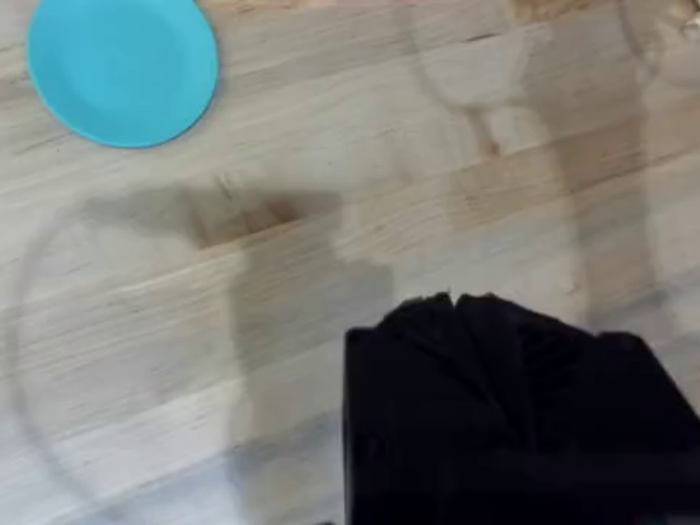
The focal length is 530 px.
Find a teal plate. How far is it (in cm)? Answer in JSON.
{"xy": [121, 66], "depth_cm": 34.2}
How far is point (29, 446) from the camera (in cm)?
33.9
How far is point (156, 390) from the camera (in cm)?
35.6
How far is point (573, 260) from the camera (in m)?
0.427
